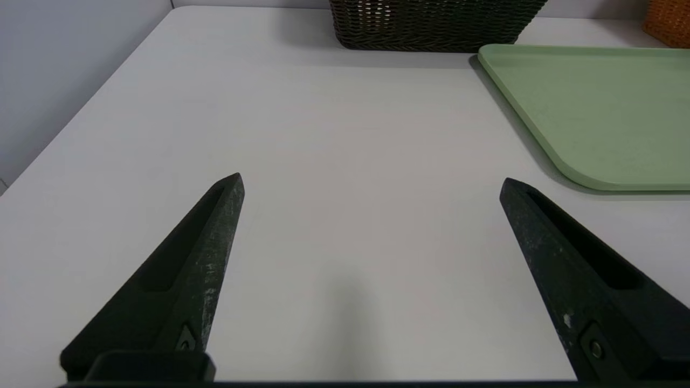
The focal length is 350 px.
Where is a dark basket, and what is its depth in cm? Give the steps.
Position in the image: (451, 26)
Opposite edges: (334, 26), (525, 26)
Size in the image = 525 - 334 = 191 px
True size: about 23.8 cm
Distance = focal length * true size / size in the image = 350 * 23.8 / 191 = 43.6 cm
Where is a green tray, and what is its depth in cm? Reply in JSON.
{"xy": [600, 98], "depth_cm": 38.0}
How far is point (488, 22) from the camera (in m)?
0.422
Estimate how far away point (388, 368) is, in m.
0.174
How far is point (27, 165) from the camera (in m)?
0.288
